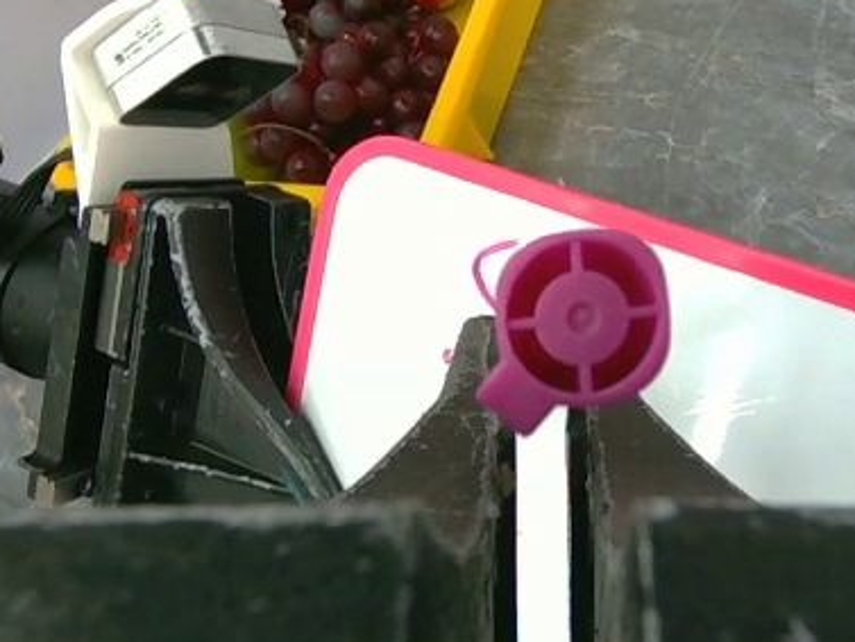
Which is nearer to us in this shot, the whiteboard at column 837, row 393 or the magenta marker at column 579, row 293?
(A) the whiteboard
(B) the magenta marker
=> (B) the magenta marker
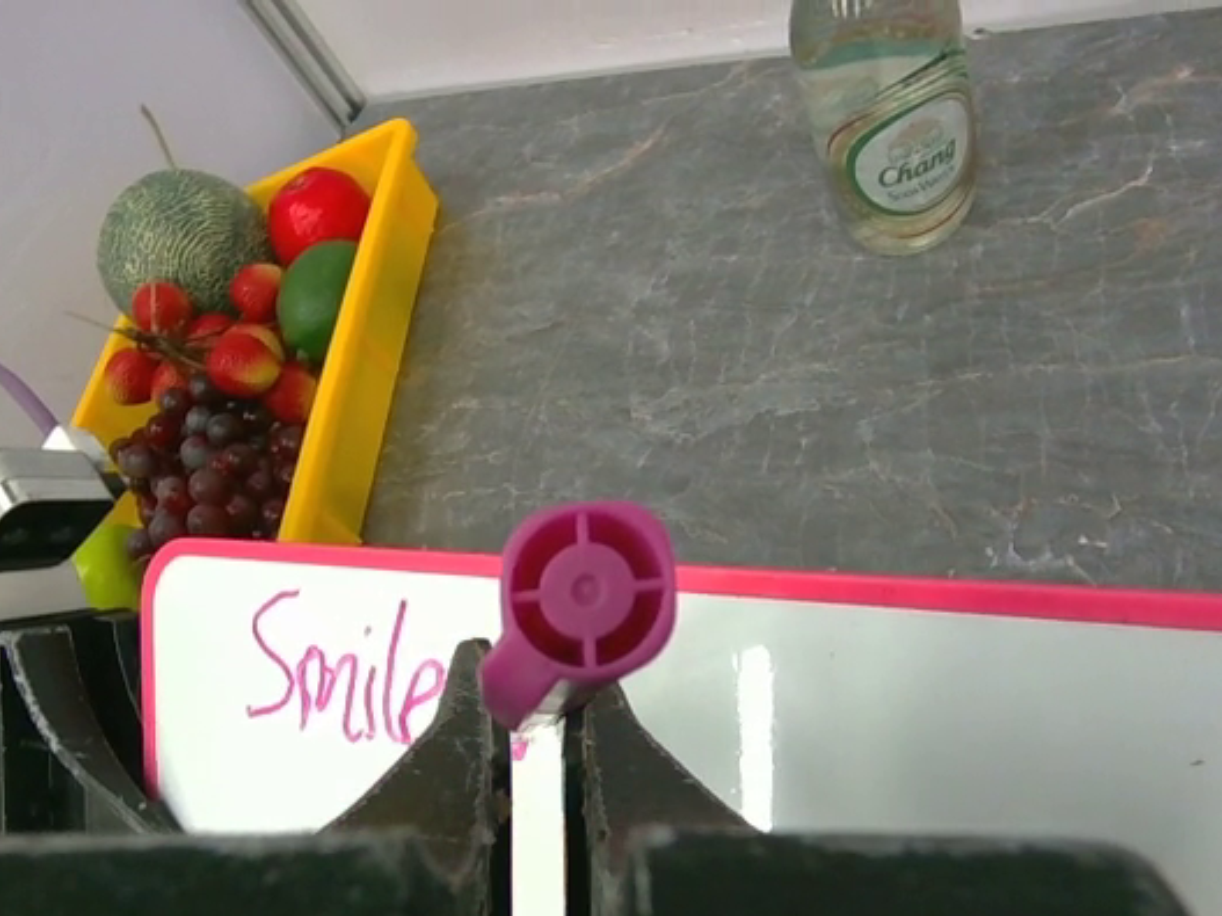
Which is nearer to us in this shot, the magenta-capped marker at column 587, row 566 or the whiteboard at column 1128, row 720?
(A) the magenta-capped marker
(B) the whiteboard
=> (A) the magenta-capped marker
